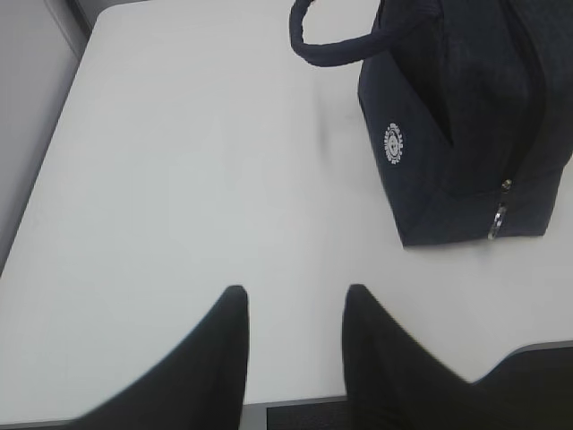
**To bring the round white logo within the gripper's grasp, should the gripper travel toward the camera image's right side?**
Yes

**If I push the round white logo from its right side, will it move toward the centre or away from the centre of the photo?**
Toward the centre

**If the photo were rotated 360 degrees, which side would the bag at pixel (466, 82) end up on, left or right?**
Right

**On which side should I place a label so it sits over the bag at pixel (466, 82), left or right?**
Right

